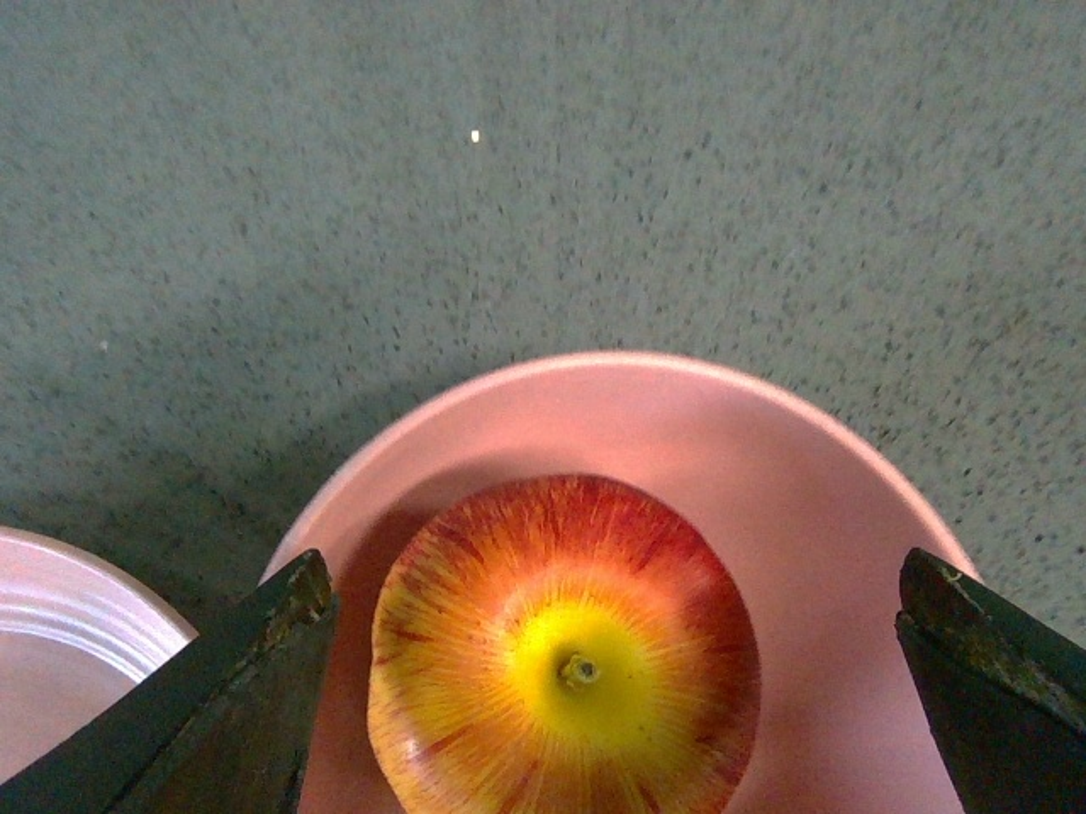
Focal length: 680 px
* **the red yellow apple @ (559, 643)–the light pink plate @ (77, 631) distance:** 0.120 m.
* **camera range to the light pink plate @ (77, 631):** 0.155 m.
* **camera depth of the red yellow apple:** 0.109 m.
